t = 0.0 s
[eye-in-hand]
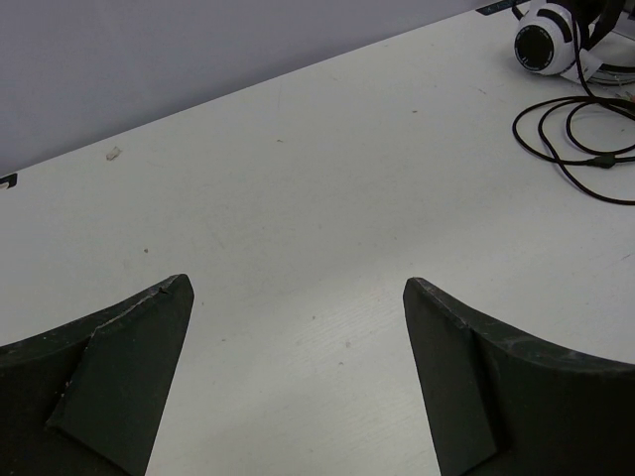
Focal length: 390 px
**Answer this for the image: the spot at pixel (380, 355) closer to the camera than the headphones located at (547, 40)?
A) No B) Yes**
B

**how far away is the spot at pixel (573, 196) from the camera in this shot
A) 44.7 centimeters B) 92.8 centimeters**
A

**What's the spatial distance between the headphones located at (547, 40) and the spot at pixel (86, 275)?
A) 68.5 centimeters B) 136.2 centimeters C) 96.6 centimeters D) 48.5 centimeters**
A

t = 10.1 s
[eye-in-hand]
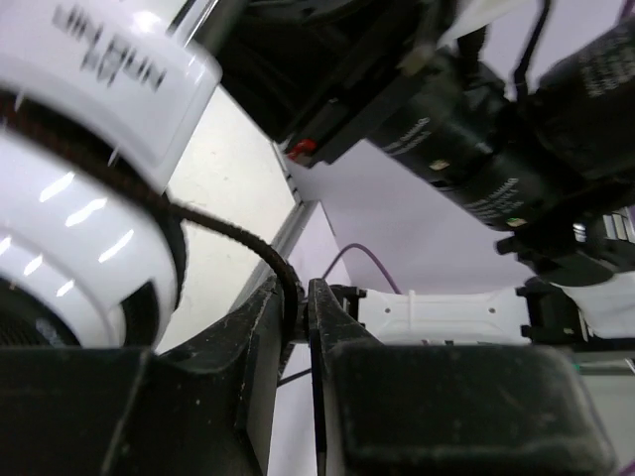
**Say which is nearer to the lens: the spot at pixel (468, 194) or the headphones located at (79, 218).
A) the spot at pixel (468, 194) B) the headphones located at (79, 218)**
B

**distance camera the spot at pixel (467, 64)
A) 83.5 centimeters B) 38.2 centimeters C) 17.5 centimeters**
C

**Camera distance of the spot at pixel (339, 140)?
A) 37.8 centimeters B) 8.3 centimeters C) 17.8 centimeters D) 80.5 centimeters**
C

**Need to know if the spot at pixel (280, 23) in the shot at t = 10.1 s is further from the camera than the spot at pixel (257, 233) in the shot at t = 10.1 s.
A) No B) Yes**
A

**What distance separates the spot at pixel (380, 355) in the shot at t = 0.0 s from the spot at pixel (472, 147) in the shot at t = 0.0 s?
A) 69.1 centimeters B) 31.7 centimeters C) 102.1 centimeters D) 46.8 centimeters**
B

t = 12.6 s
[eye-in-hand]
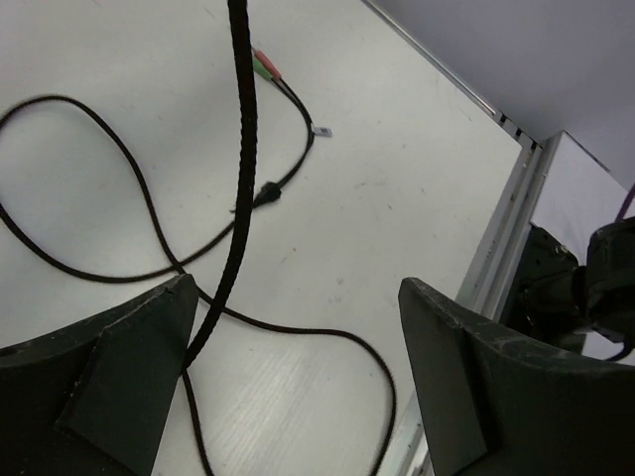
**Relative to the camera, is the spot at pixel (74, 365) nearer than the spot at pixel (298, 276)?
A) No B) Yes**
B

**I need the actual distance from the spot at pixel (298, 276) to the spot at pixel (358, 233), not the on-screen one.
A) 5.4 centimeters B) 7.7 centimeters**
B

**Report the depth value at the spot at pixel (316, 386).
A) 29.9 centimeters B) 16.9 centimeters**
A

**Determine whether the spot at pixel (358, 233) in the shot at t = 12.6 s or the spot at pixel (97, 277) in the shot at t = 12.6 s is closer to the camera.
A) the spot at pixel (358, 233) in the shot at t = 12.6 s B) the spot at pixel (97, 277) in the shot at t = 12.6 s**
B

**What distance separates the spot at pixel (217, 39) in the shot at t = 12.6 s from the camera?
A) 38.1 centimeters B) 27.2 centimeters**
A

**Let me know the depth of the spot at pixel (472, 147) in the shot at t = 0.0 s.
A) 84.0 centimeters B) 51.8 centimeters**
B

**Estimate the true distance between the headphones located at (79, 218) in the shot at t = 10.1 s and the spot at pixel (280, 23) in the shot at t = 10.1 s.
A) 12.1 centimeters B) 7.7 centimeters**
A

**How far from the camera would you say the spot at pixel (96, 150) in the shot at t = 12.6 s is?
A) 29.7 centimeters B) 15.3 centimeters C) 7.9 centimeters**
A

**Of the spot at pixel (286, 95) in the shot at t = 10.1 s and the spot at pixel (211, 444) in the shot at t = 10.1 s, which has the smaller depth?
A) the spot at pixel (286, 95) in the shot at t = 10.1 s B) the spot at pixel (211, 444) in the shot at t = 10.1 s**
B

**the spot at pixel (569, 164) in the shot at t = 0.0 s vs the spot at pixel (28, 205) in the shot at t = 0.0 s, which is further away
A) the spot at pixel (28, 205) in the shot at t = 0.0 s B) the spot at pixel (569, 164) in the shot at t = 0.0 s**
A

